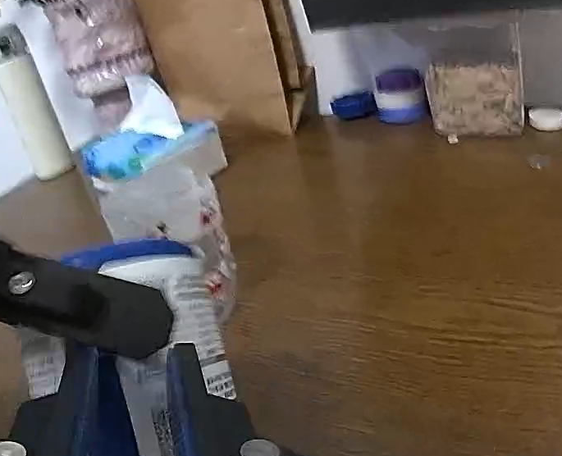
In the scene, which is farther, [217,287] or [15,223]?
[15,223]

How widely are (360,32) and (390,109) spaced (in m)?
0.104

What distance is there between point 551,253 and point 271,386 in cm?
19.4

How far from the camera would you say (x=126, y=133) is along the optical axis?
0.523m

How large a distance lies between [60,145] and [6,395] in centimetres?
48.8

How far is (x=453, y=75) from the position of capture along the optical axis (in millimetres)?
444

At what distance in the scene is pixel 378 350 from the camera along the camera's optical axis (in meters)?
0.260

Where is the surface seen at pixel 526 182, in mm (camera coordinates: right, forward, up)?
(201, 371, 34)

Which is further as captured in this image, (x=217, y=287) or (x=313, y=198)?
(x=313, y=198)

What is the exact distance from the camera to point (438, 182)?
0.405 metres

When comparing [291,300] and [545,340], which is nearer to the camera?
[545,340]

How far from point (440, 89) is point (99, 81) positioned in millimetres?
441

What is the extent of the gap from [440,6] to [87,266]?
371 mm

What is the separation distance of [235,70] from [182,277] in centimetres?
48.5

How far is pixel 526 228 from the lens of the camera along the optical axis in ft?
1.049

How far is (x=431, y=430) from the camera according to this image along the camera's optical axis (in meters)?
0.208

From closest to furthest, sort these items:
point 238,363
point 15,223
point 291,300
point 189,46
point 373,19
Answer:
point 238,363, point 291,300, point 373,19, point 15,223, point 189,46

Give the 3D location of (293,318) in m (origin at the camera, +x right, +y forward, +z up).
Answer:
(0.008, 0.298, -0.053)

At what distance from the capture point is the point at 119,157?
489 mm

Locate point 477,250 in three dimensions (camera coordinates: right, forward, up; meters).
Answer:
(0.131, 0.315, -0.014)

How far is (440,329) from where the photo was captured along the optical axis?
263mm

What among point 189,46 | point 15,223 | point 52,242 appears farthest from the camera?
point 189,46

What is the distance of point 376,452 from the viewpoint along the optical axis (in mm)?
205
